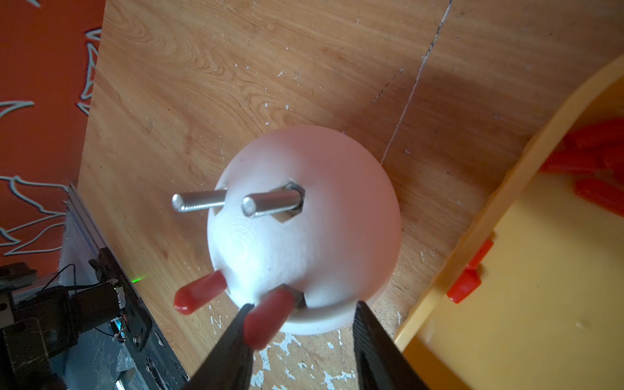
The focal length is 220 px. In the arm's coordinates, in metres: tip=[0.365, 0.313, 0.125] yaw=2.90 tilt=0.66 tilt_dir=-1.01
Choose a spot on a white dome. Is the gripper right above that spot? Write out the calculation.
White dome: pixel (304, 229)
Where the gripper would land: (306, 314)
Error right in the image ~ 0.000 m
Error up in the image ~ 0.036 m
Image right, in the arm's axes = (cos(yaw), sin(yaw)) = (cos(2.90), sin(2.90)) = (-0.971, 0.239)
Image up, in the arm's axes = (-sin(yaw), cos(yaw)) = (-0.239, -0.971)
Move = error right * image right + error up * image up = 0.000 * (-0.971, 0.239) + 0.036 * (-0.239, -0.971) = (-0.009, -0.035) m
Target = tip + move = (0.365, 0.313) + (-0.009, -0.035) = (0.356, 0.278) m
Length of the move = sqrt((-0.009)**2 + (-0.035)**2) = 0.036 m
Lined up (within 0.02 m)? 0.036 >= 0.02, so no
